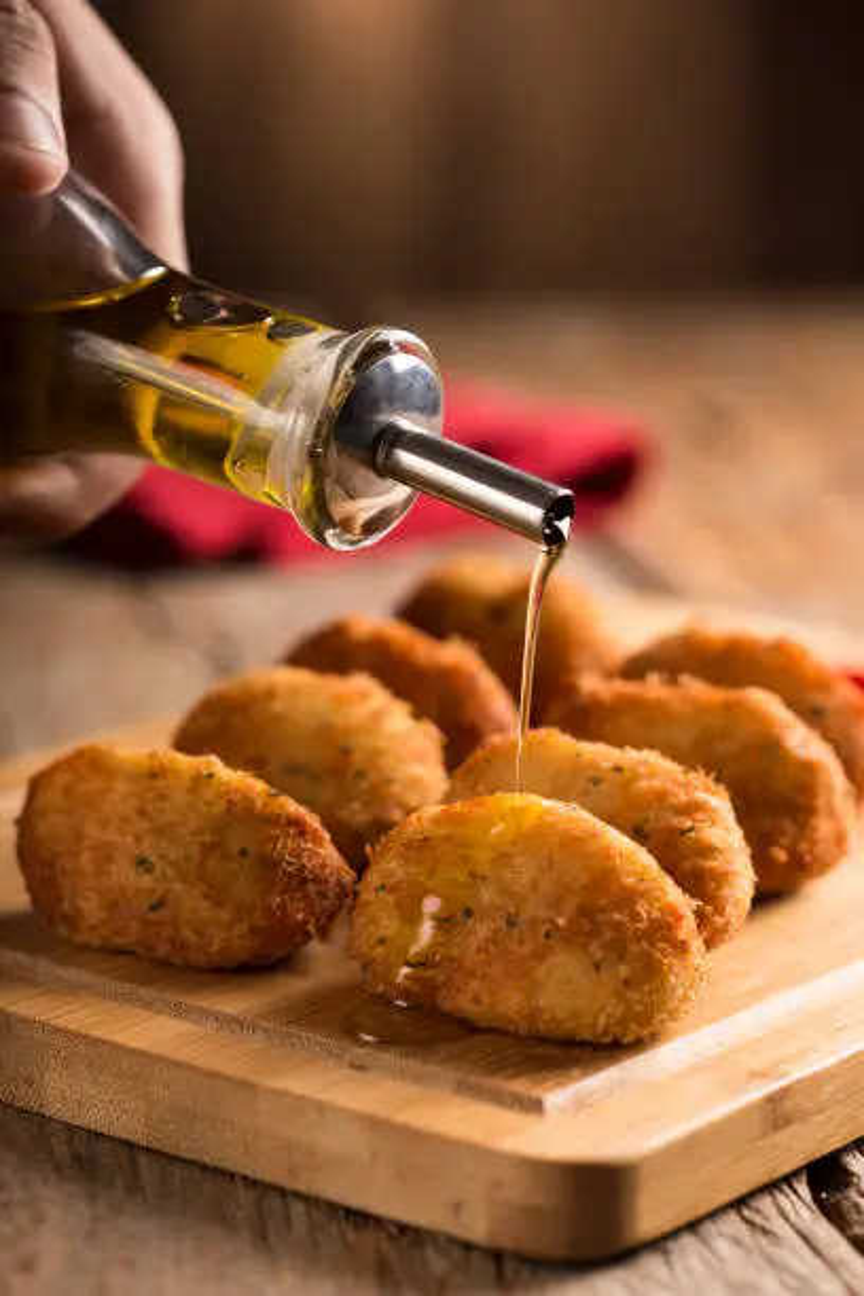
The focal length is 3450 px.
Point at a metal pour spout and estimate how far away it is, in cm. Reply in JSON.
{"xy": [475, 483], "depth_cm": 67.5}
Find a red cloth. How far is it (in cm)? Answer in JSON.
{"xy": [469, 422], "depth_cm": 124.1}
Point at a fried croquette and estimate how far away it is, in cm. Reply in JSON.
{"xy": [526, 922], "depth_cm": 66.6}
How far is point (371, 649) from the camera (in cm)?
83.0
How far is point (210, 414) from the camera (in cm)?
72.3
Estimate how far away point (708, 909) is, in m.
0.71
